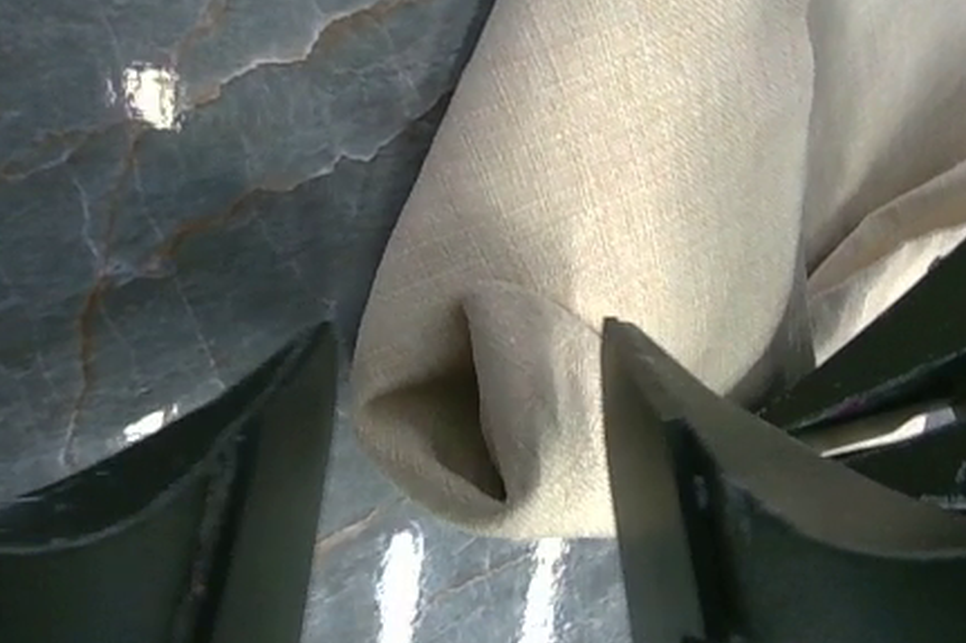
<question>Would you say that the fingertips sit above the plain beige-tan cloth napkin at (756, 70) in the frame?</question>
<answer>no</answer>
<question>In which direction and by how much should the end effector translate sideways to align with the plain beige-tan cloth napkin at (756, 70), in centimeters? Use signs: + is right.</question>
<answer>5.8</answer>
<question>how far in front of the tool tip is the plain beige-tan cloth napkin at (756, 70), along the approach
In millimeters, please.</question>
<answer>57</answer>
